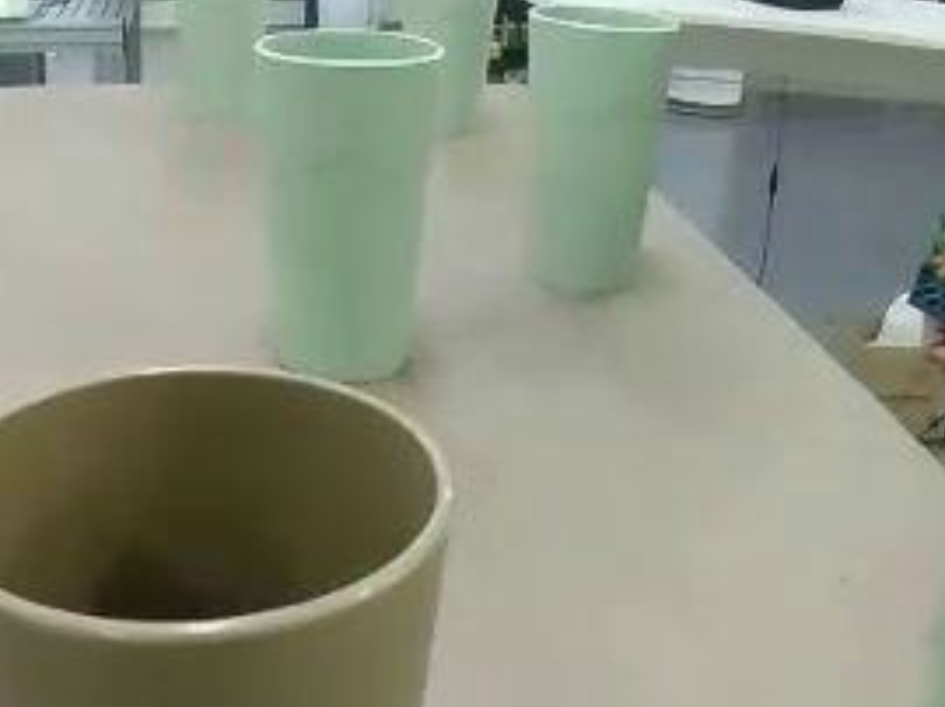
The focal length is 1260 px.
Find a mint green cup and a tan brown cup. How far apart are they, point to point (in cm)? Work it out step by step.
Mint green cup: at (348, 99), depth ≈ 53.7 cm
Tan brown cup: at (187, 558), depth ≈ 25.3 cm
Difference in the image plane ≈ 17.1 cm
Depth difference = 53.7 − 25.3 = 28.4 cm
Distance = √(difference in the image plane² + depth difference²) = √(17.1² + 28.4²) = 33.2 cm
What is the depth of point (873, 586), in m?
0.469
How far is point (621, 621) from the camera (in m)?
0.447
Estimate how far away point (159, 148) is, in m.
0.997
